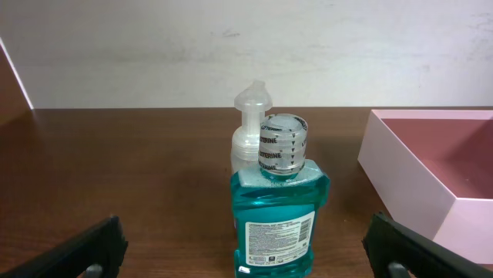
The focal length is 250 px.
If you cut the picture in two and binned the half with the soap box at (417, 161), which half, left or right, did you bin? right
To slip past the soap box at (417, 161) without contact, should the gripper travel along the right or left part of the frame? left
